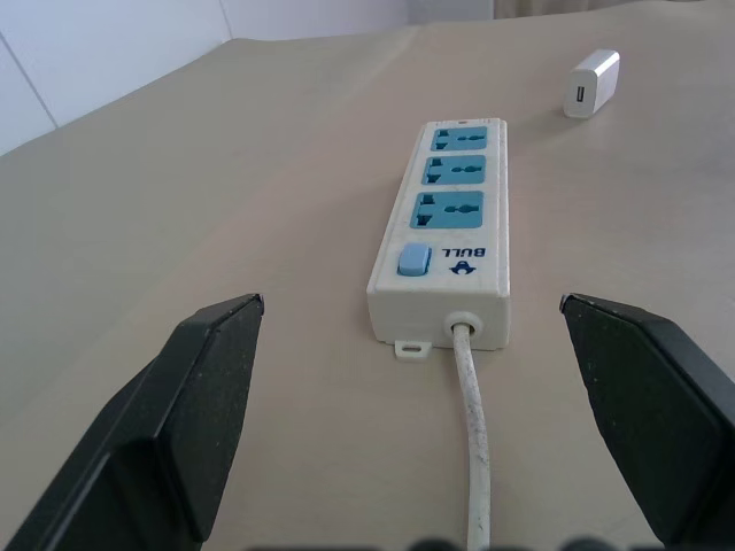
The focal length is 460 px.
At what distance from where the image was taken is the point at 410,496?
0.480 feet

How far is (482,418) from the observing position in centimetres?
15.4

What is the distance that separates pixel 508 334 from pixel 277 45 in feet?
2.54

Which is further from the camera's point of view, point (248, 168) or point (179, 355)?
point (248, 168)

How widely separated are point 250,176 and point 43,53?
0.41 meters

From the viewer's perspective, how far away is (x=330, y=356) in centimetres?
20.7

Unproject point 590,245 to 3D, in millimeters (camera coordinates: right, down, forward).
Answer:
(118, -17, 238)

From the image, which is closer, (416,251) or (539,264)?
(416,251)

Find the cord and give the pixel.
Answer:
[471,425]

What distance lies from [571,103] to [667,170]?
0.10m

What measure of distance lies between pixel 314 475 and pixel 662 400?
4.75 inches

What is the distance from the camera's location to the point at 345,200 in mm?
320

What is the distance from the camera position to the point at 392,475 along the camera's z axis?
154 mm

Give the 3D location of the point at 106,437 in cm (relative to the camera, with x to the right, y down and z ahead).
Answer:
(-3.3, 2.1, 5.7)

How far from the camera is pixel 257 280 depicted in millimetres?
265

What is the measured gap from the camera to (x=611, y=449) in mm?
83

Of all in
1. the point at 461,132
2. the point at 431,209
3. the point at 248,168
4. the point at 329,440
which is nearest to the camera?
the point at 329,440

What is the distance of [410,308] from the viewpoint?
179 millimetres
